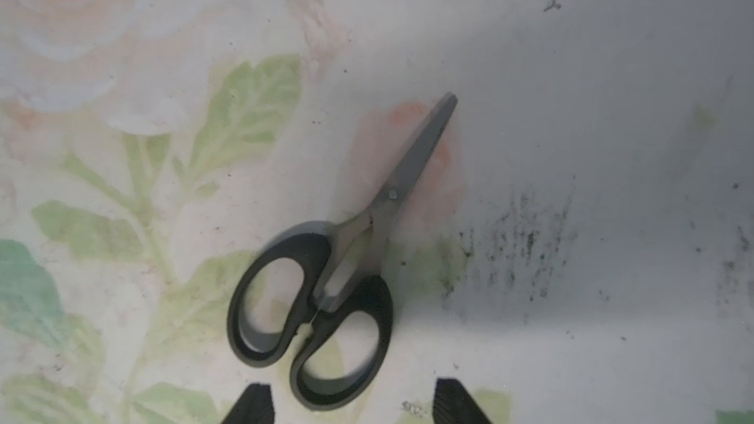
I'd like to know the vertical offset, gripper frame, from my fingers' line to the scissors at (319, 251). Give it in centimeters.

up by 0.8 centimetres

How far across, left or right, is the scissors at (319, 251) from the jaws, in centimeters?

left by 0.9 centimetres

